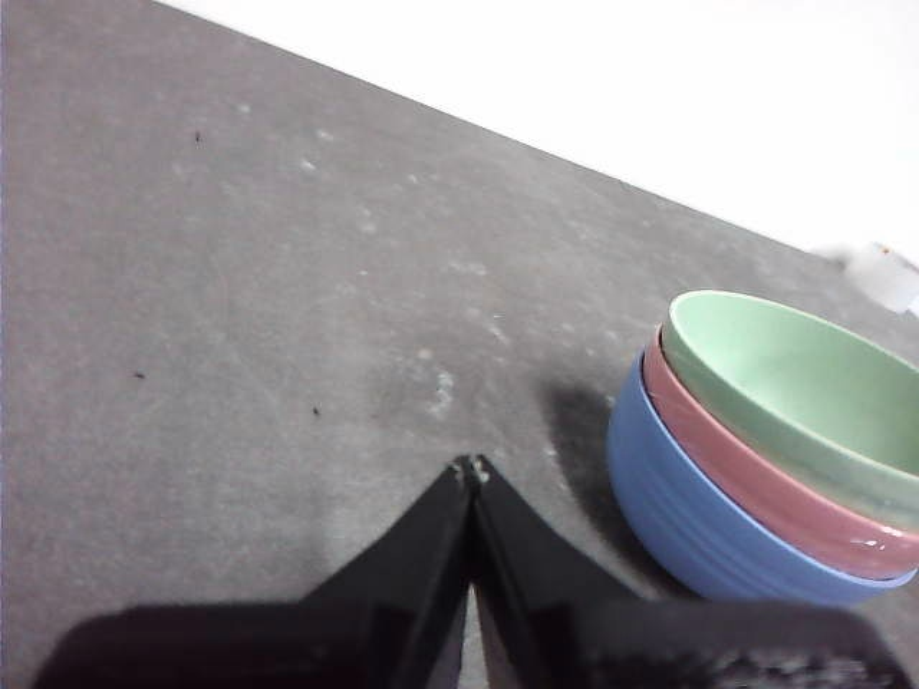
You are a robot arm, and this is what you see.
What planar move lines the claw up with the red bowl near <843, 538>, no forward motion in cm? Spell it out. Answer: fourteen centimetres to the right / eight centimetres down
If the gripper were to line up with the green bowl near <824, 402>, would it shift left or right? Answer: right
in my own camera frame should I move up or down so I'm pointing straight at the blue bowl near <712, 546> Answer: down
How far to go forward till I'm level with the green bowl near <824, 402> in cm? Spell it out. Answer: twenty-one centimetres
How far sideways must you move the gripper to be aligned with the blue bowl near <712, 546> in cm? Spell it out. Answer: ten centimetres to the right
